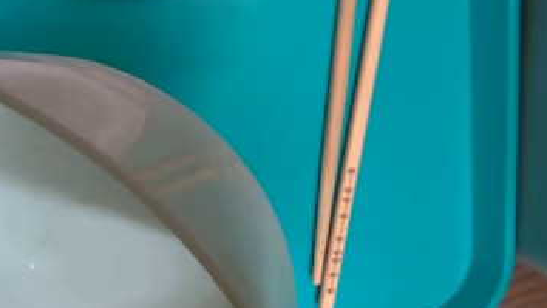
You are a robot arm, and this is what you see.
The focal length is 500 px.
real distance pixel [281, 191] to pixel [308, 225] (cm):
2.1
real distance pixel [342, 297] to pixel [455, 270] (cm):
6.4
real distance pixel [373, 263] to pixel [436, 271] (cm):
3.7
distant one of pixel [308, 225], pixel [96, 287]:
pixel [308, 225]
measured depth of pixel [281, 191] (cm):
22.9
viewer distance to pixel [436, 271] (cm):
25.6
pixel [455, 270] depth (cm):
25.9
